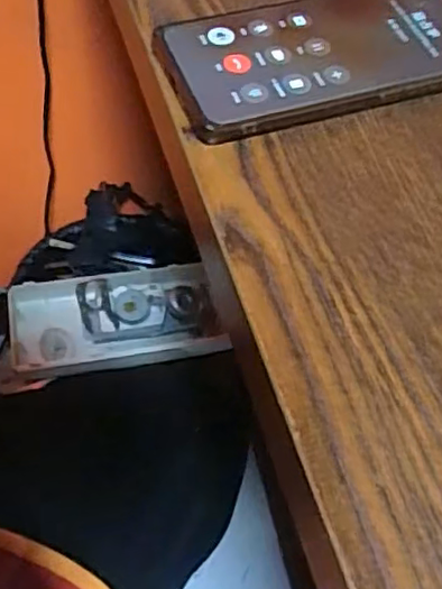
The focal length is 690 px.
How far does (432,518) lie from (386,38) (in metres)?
0.217

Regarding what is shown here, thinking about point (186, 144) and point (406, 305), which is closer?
point (406, 305)

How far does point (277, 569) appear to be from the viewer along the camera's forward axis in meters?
0.872

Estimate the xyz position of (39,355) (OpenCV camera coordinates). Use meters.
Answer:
(-0.193, 0.064, 0.754)

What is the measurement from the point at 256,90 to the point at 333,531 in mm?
183

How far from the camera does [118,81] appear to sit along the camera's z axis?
813mm

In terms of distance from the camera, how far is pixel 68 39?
743 millimetres

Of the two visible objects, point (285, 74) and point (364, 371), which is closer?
point (364, 371)

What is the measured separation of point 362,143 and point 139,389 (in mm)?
324

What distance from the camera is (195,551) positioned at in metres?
0.568

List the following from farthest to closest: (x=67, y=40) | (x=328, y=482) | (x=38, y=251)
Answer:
1. (x=38, y=251)
2. (x=67, y=40)
3. (x=328, y=482)

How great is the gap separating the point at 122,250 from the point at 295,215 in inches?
21.65

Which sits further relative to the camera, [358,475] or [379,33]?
[379,33]

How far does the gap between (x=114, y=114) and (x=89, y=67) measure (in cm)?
8.2

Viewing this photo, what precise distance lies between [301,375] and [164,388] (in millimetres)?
327

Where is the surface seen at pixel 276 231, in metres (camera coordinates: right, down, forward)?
(0.022, -0.025, 0.275)

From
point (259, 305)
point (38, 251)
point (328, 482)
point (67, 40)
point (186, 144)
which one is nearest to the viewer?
point (328, 482)

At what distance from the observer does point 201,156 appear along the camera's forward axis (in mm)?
299

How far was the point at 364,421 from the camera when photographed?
23.7 cm

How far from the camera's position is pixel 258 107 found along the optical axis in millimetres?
298

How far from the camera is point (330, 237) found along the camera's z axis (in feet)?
0.903

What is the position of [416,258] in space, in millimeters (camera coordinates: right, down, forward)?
(78, -14, 273)

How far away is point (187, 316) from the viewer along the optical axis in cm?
76.3
